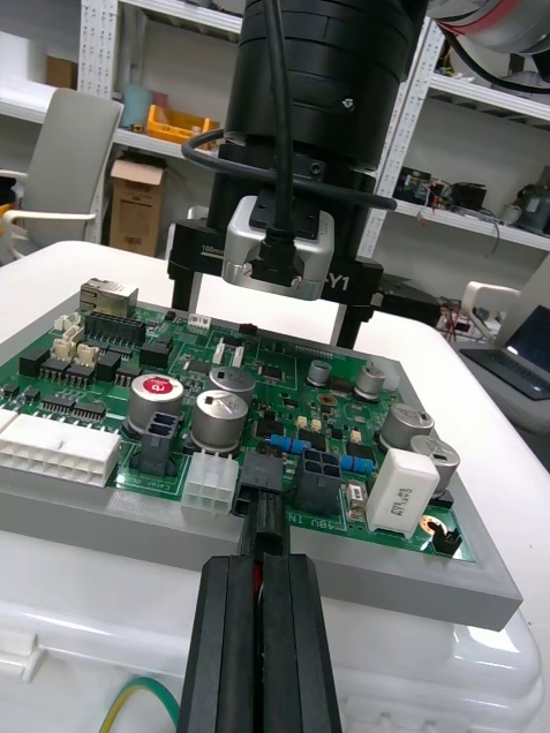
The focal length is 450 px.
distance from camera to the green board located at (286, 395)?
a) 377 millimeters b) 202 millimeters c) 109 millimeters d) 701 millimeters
b)
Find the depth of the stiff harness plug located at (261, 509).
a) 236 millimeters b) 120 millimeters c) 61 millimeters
b)
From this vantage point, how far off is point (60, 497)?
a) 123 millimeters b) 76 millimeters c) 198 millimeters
a)
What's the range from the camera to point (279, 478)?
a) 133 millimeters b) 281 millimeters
a)
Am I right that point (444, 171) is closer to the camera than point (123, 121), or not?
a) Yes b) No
b)
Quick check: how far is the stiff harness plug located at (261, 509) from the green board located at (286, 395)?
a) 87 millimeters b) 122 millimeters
a)
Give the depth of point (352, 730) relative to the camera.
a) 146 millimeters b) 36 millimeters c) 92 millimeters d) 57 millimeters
a)
